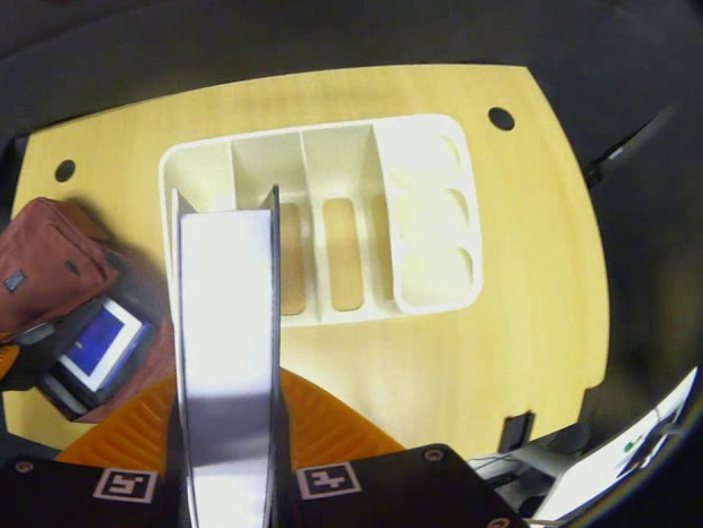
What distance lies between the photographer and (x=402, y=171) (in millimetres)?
396

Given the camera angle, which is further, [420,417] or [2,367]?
[420,417]

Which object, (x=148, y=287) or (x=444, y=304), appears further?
(x=148, y=287)

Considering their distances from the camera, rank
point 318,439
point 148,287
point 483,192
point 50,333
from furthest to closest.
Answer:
point 483,192 > point 148,287 > point 50,333 > point 318,439

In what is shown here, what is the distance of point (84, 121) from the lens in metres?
0.550

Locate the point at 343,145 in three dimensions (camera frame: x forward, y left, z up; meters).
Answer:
(0.417, 0.003, 0.157)

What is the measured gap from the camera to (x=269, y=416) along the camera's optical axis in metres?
0.111

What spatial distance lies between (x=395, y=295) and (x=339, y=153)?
206 millimetres

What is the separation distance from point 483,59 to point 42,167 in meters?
0.938

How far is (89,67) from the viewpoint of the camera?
0.343 m

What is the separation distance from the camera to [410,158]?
0.398 m

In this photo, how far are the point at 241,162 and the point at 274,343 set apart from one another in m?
0.365

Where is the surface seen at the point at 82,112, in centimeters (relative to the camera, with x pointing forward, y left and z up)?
(50.1, 49.8, 33.4)

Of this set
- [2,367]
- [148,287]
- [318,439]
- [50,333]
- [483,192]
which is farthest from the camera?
[483,192]

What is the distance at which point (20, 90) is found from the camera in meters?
0.320

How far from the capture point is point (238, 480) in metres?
0.109

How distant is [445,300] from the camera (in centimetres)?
39.8

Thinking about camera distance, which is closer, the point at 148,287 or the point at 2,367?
the point at 2,367

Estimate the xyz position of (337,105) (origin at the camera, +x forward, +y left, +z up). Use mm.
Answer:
(587, 7, 307)

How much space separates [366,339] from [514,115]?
0.529 meters

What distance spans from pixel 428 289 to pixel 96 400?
50.8 cm

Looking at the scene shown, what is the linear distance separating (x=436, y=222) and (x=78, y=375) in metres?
0.571

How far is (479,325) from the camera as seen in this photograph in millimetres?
536
